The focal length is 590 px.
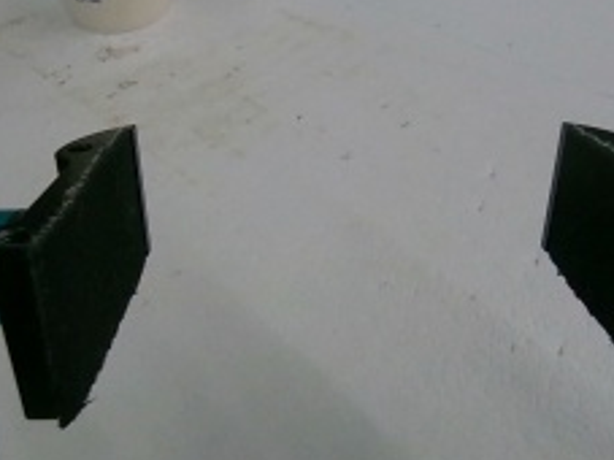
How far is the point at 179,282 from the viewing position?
189 millimetres

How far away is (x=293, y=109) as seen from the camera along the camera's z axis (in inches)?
9.86

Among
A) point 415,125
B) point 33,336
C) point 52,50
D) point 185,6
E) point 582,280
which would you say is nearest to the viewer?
point 33,336

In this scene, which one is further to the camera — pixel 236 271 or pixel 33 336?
pixel 236 271

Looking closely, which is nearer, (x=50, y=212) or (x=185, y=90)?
(x=50, y=212)

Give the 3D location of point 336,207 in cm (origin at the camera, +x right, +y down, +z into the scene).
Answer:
(1.1, -0.8, 21.2)

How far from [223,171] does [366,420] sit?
0.109 m

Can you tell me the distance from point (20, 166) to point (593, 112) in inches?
9.33

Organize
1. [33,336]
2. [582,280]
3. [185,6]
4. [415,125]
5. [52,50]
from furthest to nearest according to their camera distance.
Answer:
[185,6] → [52,50] → [415,125] → [582,280] → [33,336]

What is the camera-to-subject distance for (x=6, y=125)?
0.245 m

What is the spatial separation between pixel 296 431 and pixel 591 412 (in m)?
0.079

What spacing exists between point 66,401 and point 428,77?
226 millimetres

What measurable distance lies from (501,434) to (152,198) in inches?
5.43

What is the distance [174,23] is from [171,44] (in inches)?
0.91

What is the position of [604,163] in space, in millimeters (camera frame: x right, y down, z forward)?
(49, -11, 97)

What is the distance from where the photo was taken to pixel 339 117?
24.6cm

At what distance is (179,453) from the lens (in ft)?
0.503

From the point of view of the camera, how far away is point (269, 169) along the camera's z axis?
0.225 metres

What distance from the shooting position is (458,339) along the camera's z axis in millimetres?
175

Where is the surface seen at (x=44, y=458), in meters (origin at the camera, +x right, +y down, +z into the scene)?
(-0.067, 0.058, 0.152)

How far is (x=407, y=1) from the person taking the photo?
1.040 ft

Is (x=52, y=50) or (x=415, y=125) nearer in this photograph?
(x=415, y=125)

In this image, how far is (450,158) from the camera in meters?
0.229
